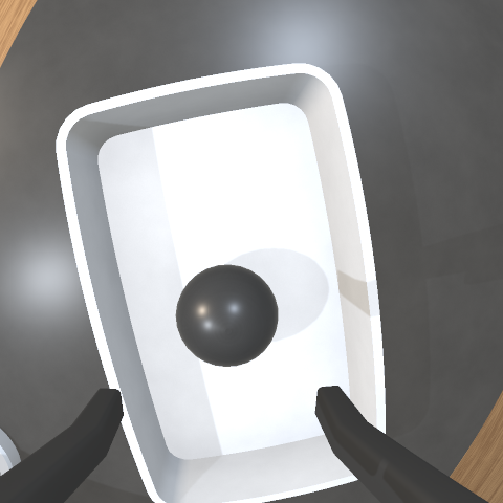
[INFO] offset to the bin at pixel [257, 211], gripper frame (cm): right 2.8, up 6.9, forward 14.5
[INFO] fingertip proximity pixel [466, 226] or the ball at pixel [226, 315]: ball at pixel [226, 315]
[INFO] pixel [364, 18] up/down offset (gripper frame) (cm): up 23.7
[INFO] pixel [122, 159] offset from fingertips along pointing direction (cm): 14.7
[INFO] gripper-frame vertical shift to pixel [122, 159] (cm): up 10.8
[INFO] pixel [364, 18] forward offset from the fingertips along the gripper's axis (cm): 15.4
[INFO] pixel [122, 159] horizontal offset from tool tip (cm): left 7.1
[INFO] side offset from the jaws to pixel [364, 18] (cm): right 12.4
